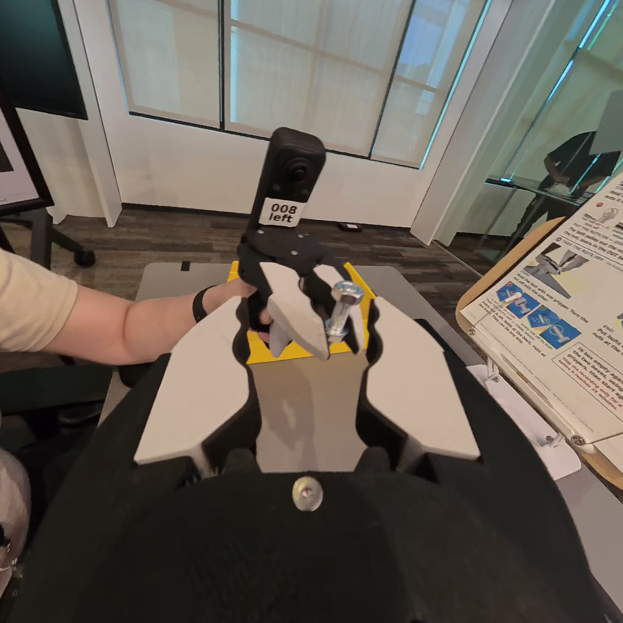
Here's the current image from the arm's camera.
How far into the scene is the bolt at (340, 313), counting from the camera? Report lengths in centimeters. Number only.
16
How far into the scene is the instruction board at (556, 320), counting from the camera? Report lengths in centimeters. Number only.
38
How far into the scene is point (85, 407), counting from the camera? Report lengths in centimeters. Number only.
59
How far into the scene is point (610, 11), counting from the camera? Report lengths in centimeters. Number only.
271
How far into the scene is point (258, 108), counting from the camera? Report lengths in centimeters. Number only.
234
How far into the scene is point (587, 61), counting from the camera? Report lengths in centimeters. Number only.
297
